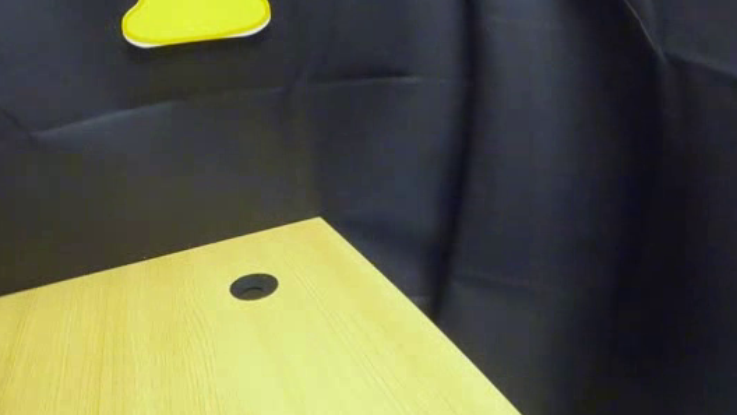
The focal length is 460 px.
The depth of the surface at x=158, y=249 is 0.533 meters.
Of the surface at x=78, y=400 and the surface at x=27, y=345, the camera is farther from the surface at x=27, y=345.
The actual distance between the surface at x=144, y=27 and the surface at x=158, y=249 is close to 0.321 meters.
